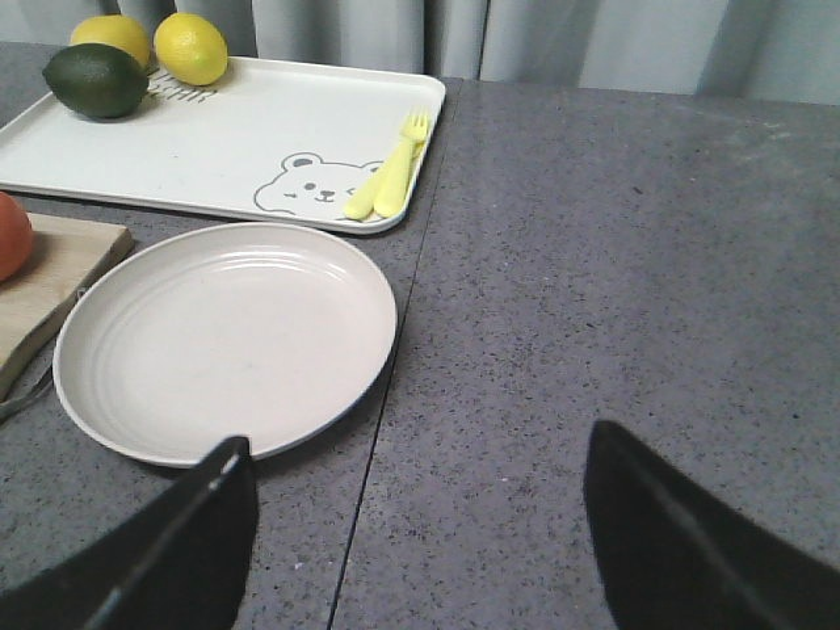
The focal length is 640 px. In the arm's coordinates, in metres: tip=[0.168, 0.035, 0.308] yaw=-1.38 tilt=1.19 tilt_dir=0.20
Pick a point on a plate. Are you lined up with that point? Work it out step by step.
Plate: at (243, 328)
Spot straight below the gripper: below the picture
Error right in the picture ≈ -0.124 m
Error up in the picture ≈ 0.236 m
Picture right, in the arm's axes = (cos(yaw), sin(yaw)) = (cos(-1.38), sin(-1.38)) = (0.190, -0.982)
Picture up, in the arm's axes = (-sin(yaw), cos(yaw)) = (0.982, 0.190)
Move = error right * picture right + error up * picture up = -0.124 * (0.190, -0.982) + 0.236 * (0.982, 0.190) = (0.208, 0.167) m
New position = tip + move = (0.168, 0.035) + (0.208, 0.167) = (0.376, 0.202) m
Length of the move = sqrt(0.208^2 + 0.167^2) = 0.267 m
Lined up (within 0.02 m)? 0.267 >= 0.02, so no
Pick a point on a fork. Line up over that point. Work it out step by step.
Fork: at (389, 202)
Spot straight below the gripper: below the picture
Error right in the picture ≈ -0.031 m
Error up in the picture ≈ 0.366 m
Picture right, in the arm's axes = (cos(yaw), sin(yaw)) = (cos(-1.38), sin(-1.38)) = (0.190, -0.982)
Picture up, in the arm's axes = (-sin(yaw), cos(yaw)) = (0.982, 0.190)
Move = error right * picture right + error up * picture up = -0.031 * (0.190, -0.982) + 0.366 * (0.982, 0.190) = (0.354, 0.100) m
New position = tip + move = (0.168, 0.035) + (0.354, 0.100) = (0.522, 0.135) m
Length of the move = sqrt(0.354^2 + 0.100^2) = 0.368 m
Lined up to begin with (within 0.02 m)? 0.368 >= 0.02, so no
